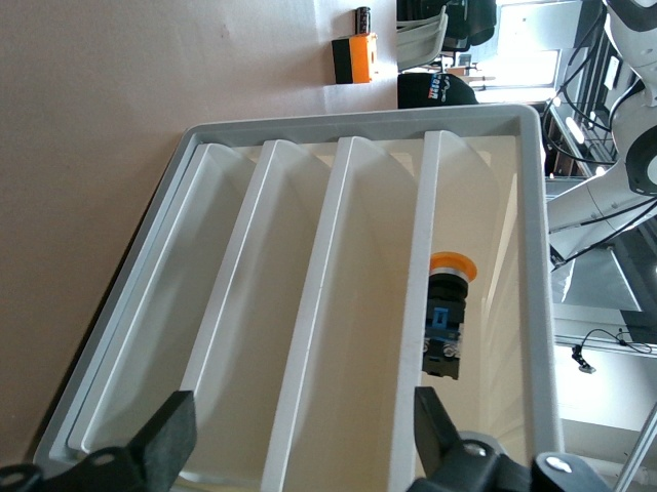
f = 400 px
Input: In the wrist image, what vertical offset does the orange-capped button at (448, 308) have from the end effector's pointing axis in centimeters?
Output: 1.8 cm up.
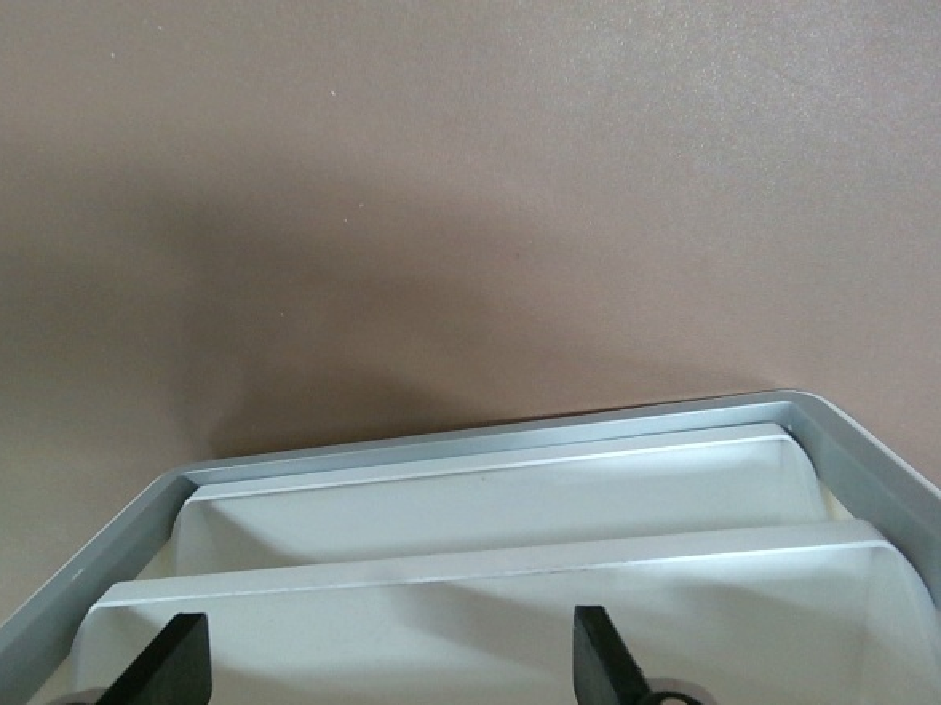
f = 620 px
Input: In the wrist image, what vertical offset does the cream drawer fronts at (494, 584) have from the end effector's pointing axis in centimeters?
Output: 0.2 cm up.
